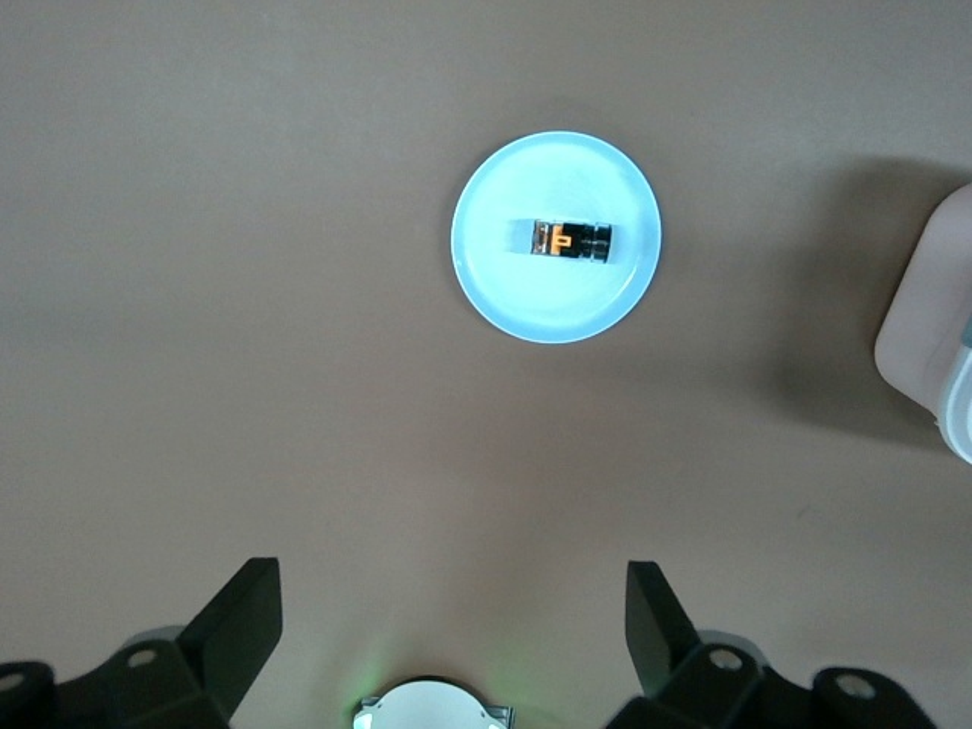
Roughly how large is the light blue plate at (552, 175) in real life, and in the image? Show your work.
True size ≈ 18.5 cm
Edges: (555, 132), (555, 342)
Size in pixels = 342 - 132 = 210 px
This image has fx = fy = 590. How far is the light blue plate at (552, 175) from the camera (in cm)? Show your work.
Distance from the camera = focal length × true size / size in pixels = 590 × 18.5 / 210 = 52.0 cm
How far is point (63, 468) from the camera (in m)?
0.630
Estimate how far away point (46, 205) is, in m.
0.543
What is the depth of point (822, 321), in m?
0.558
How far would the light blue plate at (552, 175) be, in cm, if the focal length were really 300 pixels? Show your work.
Distance from the camera = focal length × true size / size in pixels = 300 × 18.5 / 210 = 26.4 cm
